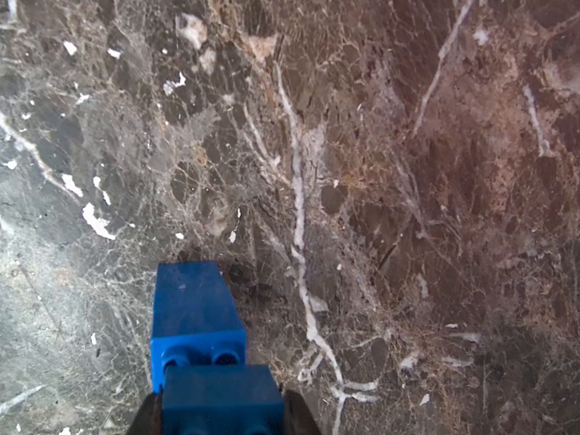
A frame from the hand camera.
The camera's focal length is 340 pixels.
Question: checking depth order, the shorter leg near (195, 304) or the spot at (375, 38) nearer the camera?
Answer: shorter leg near (195, 304)

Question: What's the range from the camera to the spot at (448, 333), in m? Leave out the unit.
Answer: 0.24

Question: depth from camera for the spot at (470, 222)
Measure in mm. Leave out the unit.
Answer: 235

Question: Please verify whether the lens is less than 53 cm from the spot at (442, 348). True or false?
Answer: True

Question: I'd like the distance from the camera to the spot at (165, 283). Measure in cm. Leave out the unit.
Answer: 15

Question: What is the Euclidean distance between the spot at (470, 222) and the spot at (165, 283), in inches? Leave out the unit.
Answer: 7

